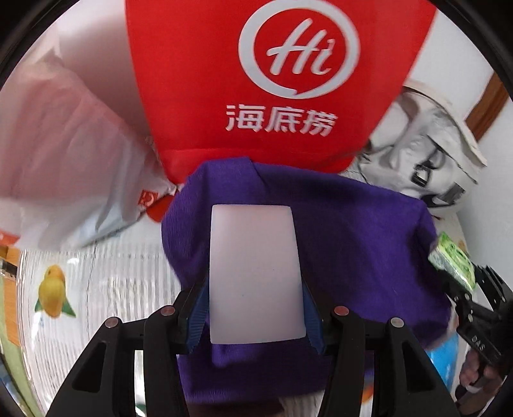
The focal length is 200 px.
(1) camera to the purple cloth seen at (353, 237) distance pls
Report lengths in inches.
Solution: 8.3 in
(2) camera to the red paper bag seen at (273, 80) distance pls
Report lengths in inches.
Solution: 4.4 in
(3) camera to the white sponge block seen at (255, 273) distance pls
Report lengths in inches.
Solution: 3.9 in
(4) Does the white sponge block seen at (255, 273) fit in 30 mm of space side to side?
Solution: No
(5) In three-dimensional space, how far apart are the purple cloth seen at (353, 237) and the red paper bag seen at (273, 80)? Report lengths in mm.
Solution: 184 mm
